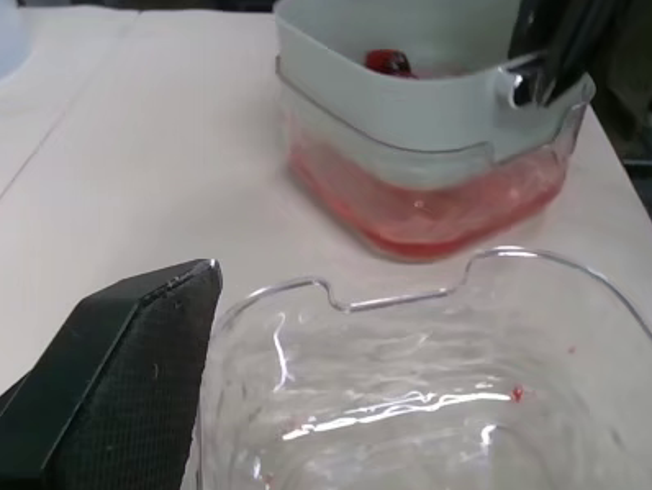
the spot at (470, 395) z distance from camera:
10.7 in
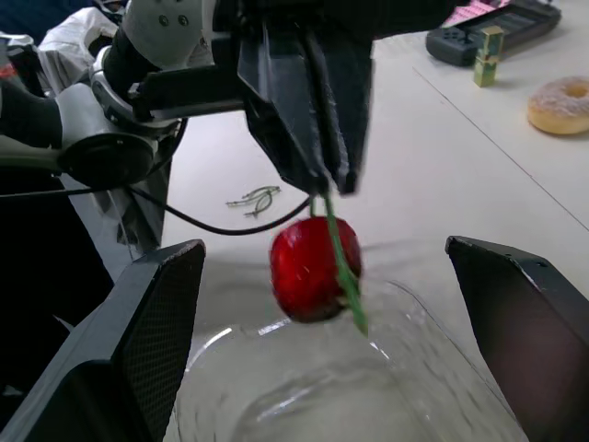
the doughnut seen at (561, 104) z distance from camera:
15.0 in
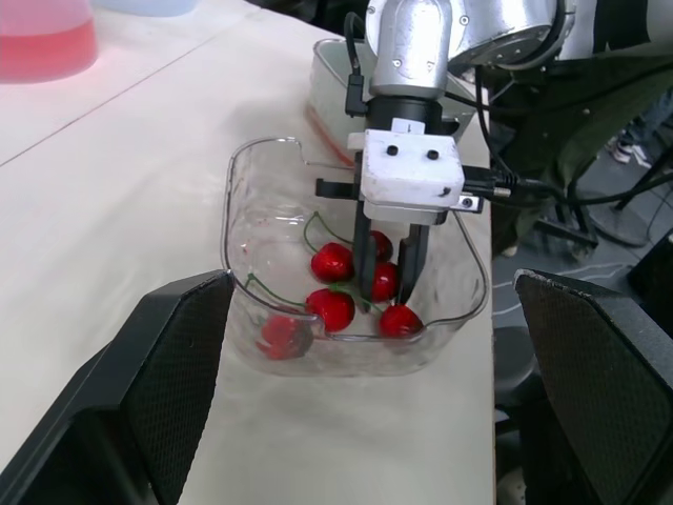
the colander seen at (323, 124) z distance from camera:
16.4 in
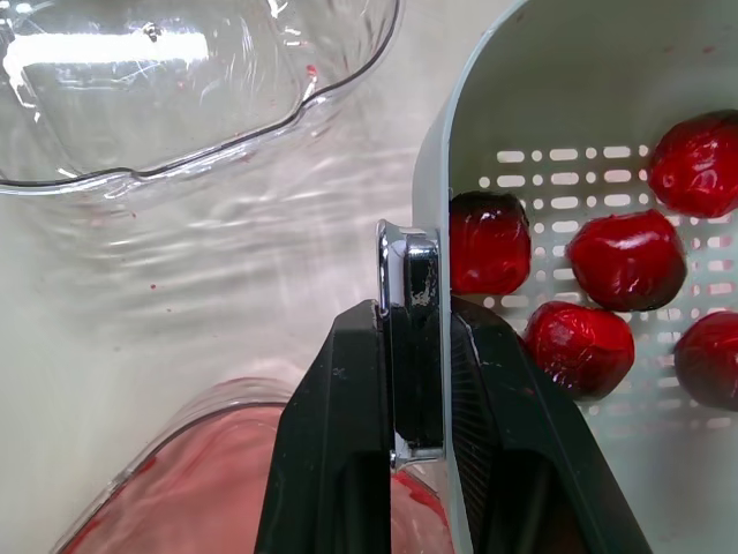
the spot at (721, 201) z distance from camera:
4.6 in
